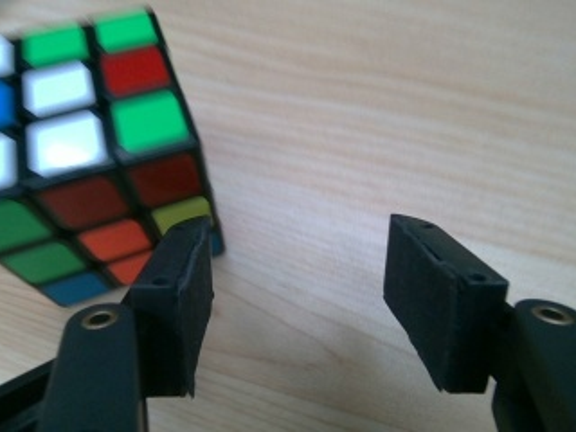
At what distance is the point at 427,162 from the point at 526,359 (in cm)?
11.0

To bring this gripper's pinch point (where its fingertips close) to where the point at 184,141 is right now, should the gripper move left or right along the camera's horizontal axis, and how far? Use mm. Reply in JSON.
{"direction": "left", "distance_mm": 26}

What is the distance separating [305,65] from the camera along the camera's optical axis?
18.6cm

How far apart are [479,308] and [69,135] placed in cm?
9.1

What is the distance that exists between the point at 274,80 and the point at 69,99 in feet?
0.350

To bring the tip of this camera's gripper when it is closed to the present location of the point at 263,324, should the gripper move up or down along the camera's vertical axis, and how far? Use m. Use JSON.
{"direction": "down", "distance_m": 0.028}

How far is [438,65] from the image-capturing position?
191 mm

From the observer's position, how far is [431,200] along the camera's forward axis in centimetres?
15.0

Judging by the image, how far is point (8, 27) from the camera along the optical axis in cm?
19.4

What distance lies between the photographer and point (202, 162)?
0.093 m

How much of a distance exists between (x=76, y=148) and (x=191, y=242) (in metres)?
0.034

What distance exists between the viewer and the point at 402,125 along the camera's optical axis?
0.556ft

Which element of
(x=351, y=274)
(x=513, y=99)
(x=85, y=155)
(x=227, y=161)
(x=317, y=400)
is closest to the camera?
(x=85, y=155)

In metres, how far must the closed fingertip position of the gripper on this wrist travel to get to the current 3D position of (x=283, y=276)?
0.023

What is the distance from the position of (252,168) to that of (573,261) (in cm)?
11.8

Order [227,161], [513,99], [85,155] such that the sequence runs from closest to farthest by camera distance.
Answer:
[85,155] → [227,161] → [513,99]

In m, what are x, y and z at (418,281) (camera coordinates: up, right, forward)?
(-0.014, 0.027, 0.083)

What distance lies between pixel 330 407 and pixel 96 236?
0.081 meters

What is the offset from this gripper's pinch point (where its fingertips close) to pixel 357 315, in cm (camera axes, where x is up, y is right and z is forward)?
(-2.5, 2.0, 1.3)

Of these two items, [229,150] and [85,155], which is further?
[229,150]

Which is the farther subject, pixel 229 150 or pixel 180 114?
pixel 229 150

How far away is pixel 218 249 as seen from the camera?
0.434ft

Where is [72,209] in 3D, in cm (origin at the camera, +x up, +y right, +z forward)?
(0.1, -5.0, 8.8)

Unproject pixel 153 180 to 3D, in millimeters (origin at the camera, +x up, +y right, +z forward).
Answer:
(8, -32, 91)

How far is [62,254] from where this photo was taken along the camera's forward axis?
0.100 m

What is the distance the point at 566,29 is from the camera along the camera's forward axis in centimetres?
20.8

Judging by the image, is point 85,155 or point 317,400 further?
point 317,400
